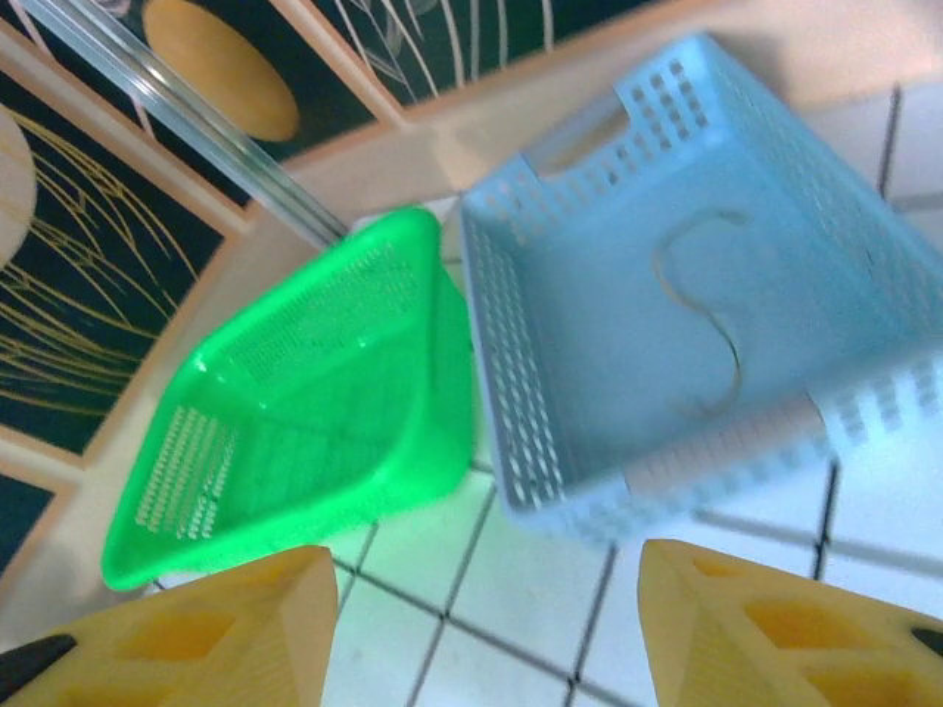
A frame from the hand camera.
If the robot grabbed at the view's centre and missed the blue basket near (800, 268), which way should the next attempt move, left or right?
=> Right.
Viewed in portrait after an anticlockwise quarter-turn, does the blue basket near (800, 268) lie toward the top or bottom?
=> Top.
